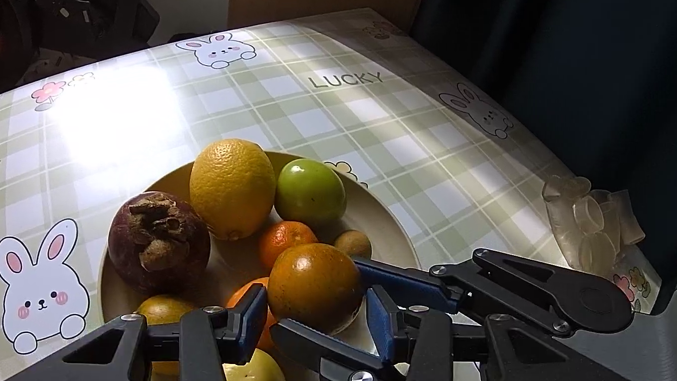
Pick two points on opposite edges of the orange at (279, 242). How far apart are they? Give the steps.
Real span ≈ 3.3 cm
Opposite edges: (259, 254), (307, 226)
Span in pixels = √((307 − 259)² + (254 − 226)²) = 56 px
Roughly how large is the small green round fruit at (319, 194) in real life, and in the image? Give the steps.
Real span ≈ 4.5 cm
Opposite edges: (277, 184), (346, 201)
Span in pixels = √((346 − 277)² + (201 − 184)²) = 71 px
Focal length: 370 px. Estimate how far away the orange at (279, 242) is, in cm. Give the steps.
Distance = focal length × real span ÷ span in pixels = 370 × 3.3 ÷ 56 = 21.8 cm
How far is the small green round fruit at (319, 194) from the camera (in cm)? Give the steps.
Distance = focal length × real span ÷ span in pixels = 370 × 4.5 ÷ 71 = 23.5 cm
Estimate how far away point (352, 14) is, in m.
0.53
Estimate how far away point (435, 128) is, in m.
0.37
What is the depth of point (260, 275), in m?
0.23
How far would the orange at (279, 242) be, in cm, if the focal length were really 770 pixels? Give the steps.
Distance = focal length × real span ÷ span in pixels = 770 × 3.3 ÷ 56 = 45.4 cm
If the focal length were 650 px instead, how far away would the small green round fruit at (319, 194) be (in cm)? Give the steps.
Distance = focal length × real span ÷ span in pixels = 650 × 4.5 ÷ 71 = 41.2 cm
